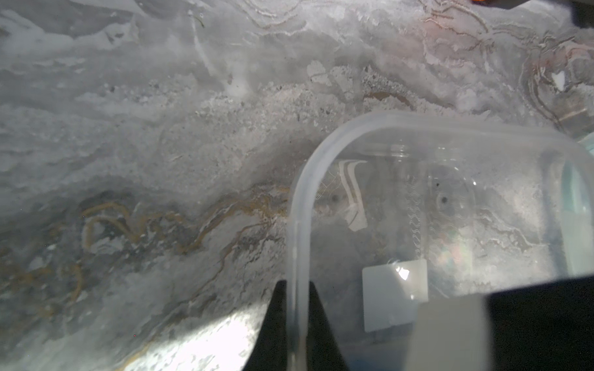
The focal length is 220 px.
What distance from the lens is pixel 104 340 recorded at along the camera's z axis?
0.095m

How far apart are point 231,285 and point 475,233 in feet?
0.580

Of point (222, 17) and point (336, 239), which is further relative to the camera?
point (336, 239)

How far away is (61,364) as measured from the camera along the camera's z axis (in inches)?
3.58

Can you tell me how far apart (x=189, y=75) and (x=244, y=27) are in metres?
0.037

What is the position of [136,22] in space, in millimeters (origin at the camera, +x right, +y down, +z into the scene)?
(-72, -68, 94)

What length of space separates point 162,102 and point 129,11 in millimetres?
40

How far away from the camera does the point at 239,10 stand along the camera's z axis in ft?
0.354

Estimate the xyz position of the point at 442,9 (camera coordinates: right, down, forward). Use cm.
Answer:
(10.6, -12.0, 15.2)

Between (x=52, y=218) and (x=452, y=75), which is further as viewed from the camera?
(x=452, y=75)

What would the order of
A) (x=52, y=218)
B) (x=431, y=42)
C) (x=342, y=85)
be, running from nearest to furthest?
(x=52, y=218) → (x=342, y=85) → (x=431, y=42)

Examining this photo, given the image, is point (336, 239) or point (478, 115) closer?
point (336, 239)

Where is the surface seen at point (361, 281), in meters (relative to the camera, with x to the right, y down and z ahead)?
(0.040, 0.056, 0.140)

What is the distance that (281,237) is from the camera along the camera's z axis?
11.8 cm

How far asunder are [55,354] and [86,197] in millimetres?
58

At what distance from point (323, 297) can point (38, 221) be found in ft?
0.436

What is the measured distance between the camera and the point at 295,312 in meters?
0.081

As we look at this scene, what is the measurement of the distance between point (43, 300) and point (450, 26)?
0.269 m

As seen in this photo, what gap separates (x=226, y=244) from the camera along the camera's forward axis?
10.9 cm

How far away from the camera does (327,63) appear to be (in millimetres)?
124

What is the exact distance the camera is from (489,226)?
17.1 cm

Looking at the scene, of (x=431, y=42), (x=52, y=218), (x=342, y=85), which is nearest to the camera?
(x=52, y=218)

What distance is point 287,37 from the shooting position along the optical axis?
0.116 meters
